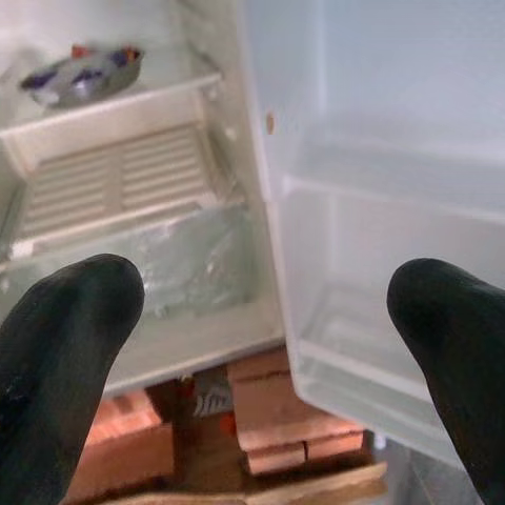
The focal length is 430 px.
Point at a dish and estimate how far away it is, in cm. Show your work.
Position in the image: (81, 72)
Opposite edges: (29, 92), (145, 54)
Size in pixels = √((145 − 29)² + (92 − 54)²) = 122 px
True size ≈ 14.4 cm
Distance from the camera = focal length × true size / size in pixels = 430 × 14.4 / 122 = 50.8 cm
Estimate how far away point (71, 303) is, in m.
0.072
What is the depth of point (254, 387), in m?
0.703
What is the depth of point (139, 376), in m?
0.693
